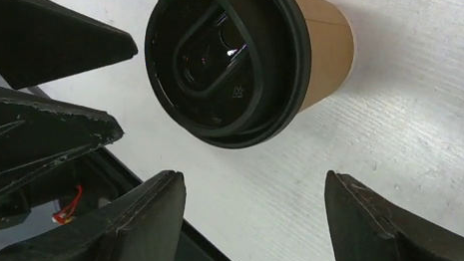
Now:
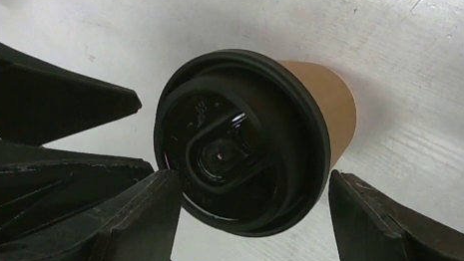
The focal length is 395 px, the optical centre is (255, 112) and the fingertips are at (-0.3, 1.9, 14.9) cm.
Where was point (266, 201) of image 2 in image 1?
[243, 104]
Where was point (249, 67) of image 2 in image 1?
out of view
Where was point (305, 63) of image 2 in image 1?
out of view
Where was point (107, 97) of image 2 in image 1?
[100, 38]
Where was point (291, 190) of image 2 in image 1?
[267, 95]
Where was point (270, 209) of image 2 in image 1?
[246, 111]
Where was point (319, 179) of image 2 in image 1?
[295, 87]
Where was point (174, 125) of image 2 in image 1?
[160, 32]
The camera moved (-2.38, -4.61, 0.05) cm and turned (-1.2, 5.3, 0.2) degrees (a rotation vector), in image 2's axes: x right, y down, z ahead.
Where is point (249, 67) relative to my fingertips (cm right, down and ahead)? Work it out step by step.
In image 1: out of view, so can't triangulate
Depth ≈ 16.5 cm
Right of the camera = (x − centre x) × depth / focal length = (249 − 255) × 16.5 / 395 = -0.3 cm
Down from the camera = (y − centre y) × depth / focal length = (67 − 112) × 16.5 / 395 = -1.9 cm
Offset = (right, down, depth) − fingertips = (-0.3, -1.9, 16.5) − (-0.3, 1.9, 14.9) = (0.0, -3.8, 1.6) cm
Between the fingers? no
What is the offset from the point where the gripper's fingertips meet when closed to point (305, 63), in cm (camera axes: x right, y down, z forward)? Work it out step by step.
In image 1: out of view, so can't triangulate
Depth ≈ 24.6 cm
Right of the camera = (x − centre x) × depth / focal length = (305 − 255) × 24.6 / 395 = 3.1 cm
Down from the camera = (y − centre y) × depth / focal length = (63 − 112) × 24.6 / 395 = -3.1 cm
Offset = (right, down, depth) − fingertips = (3.1, -3.1, 24.6) − (-0.3, 1.9, 14.9) = (3.4, -5.0, 9.7) cm
Between the fingers? no
